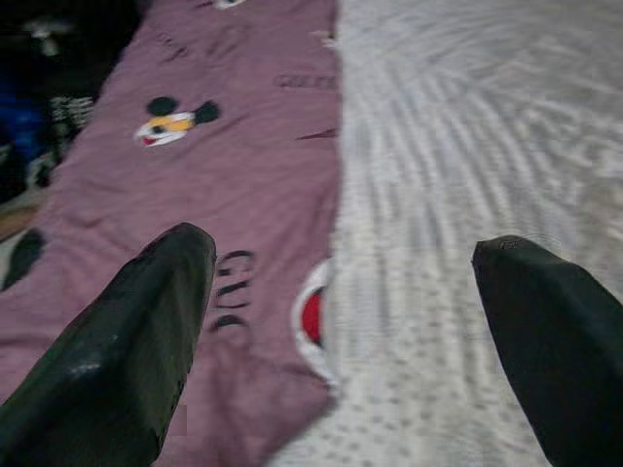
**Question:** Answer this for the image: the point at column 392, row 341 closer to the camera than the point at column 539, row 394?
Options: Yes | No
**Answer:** No

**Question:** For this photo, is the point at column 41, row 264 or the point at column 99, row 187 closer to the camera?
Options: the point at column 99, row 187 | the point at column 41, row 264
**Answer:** the point at column 41, row 264

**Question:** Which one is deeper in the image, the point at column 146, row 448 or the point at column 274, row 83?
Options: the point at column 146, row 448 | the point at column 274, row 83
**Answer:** the point at column 274, row 83

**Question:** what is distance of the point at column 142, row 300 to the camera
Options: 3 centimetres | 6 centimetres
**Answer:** 6 centimetres

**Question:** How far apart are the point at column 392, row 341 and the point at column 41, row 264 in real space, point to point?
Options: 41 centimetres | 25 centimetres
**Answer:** 41 centimetres

